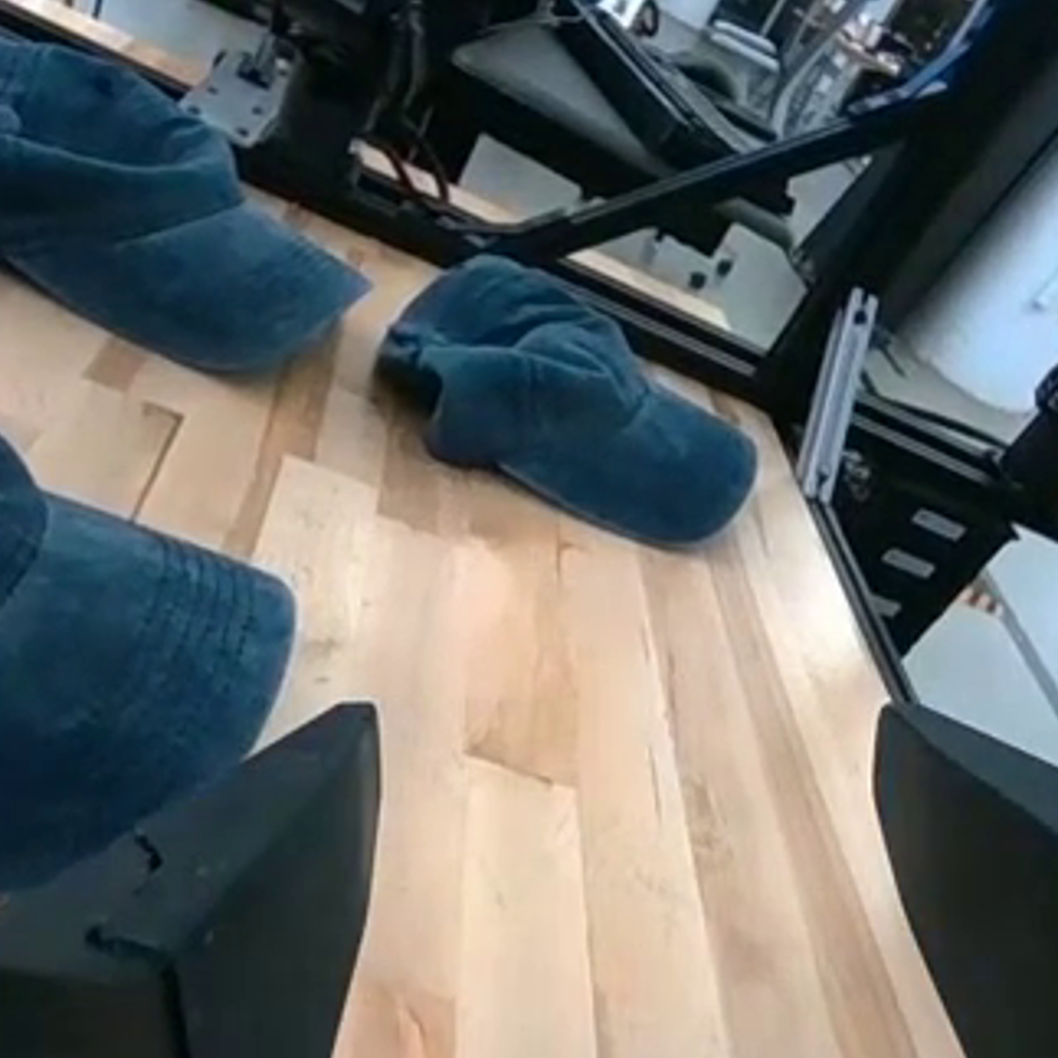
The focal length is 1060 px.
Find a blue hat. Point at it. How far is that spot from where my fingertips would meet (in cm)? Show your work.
Where the fingertips would meet: at (634, 746), depth ≈ 11.0 cm
Blue hat: at (551, 414), depth ≈ 52.1 cm
Forward = object depth − fingertip depth = 52.1 − 11.0 = 41.1 cm
Right of the fingertips ≈ -0.2 cm
Down from the fingertips ≈ -9.1 cm
Straight-line distance = √(forward² + right² + down²) = √(41.1² + (-0.2)² + (-9.1)²) = 42.1 cm
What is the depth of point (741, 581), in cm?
56.4
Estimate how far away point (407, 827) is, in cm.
33.7
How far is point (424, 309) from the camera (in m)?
0.605
